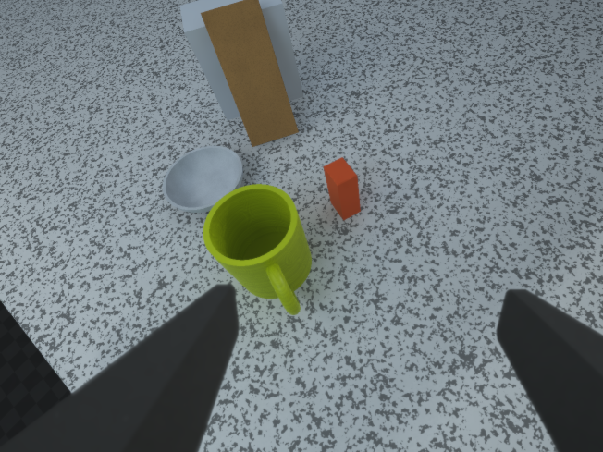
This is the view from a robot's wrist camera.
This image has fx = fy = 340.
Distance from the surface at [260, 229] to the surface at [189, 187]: 11.2 cm
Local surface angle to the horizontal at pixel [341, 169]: 0°
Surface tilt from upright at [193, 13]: 90°
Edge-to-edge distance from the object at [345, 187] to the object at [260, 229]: 4.0 cm
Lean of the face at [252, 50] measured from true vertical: 27°
